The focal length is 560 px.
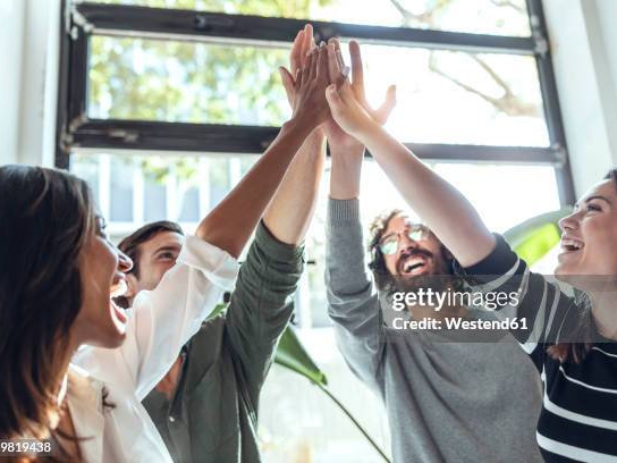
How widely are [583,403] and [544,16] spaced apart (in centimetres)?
146

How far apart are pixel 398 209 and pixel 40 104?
2.93 feet

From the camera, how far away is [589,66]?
167cm

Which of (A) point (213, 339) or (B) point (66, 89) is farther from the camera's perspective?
(B) point (66, 89)

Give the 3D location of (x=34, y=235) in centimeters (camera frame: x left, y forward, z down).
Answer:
(29, 60, 0)

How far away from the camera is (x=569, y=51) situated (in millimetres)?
1747

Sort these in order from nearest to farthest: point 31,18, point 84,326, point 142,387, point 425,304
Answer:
point 84,326 < point 142,387 < point 425,304 < point 31,18

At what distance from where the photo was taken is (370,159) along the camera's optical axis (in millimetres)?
1619

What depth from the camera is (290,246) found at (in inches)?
37.5

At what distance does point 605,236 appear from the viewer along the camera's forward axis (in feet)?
2.99

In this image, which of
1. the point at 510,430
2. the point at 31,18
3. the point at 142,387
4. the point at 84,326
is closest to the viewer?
the point at 84,326

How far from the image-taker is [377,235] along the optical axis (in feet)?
4.27

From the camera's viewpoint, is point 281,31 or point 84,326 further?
point 281,31

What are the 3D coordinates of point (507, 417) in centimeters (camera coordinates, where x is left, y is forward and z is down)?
(-36, 101, 34)

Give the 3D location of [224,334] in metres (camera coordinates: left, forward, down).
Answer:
(0.16, 1.05, 0.19)

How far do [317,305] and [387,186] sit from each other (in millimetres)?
398

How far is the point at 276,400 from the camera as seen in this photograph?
4.44 ft

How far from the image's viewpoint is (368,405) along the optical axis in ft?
4.61

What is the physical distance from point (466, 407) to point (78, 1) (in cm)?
141

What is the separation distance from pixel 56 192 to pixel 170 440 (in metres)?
0.51

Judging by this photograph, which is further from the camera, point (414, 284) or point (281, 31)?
point (281, 31)

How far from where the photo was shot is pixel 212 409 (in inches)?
37.6

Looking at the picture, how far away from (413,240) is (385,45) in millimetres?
774
